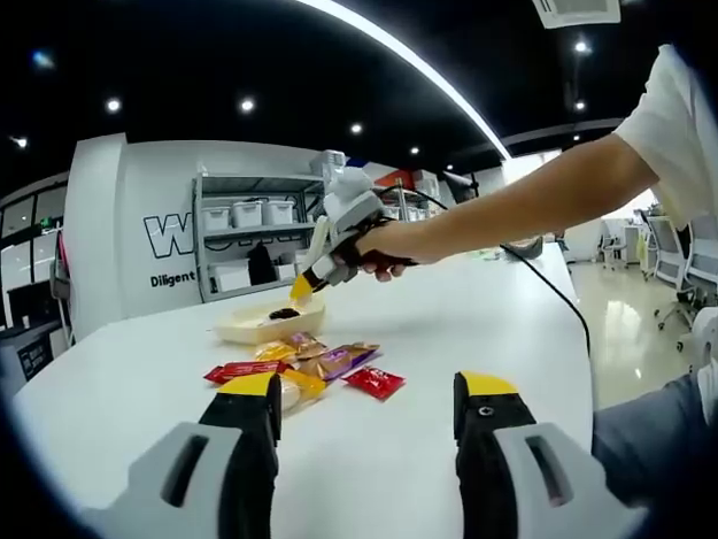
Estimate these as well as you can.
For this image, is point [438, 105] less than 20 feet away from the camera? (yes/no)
yes
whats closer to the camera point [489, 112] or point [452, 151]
It looks like point [489, 112] is nearer.
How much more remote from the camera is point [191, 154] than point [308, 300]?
Estimated 5.8 feet.
